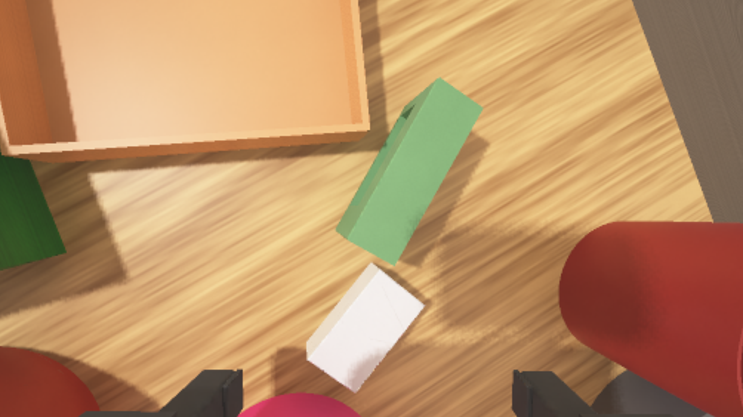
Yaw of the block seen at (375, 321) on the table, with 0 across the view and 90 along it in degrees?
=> 50
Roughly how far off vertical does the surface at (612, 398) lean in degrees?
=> 0
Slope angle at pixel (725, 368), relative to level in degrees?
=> 89
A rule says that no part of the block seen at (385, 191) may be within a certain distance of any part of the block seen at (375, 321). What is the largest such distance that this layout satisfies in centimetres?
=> 0.5
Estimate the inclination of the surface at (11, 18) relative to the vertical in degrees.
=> 0
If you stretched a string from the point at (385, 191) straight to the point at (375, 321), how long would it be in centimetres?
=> 6.2
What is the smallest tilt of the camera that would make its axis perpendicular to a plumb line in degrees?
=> 79
